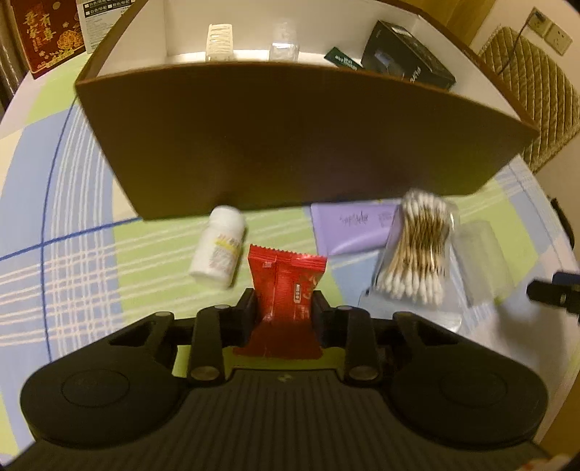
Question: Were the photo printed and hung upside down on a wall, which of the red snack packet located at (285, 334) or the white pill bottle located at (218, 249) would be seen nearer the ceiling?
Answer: the red snack packet

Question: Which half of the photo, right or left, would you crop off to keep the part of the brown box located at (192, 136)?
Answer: right

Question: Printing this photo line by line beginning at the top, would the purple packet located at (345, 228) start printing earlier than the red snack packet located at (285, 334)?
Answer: yes

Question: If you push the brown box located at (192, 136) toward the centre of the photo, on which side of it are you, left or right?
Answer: left

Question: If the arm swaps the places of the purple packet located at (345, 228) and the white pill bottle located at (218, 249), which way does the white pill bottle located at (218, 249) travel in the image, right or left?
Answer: right

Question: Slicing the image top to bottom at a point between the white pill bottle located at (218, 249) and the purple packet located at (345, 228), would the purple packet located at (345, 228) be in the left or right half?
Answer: right

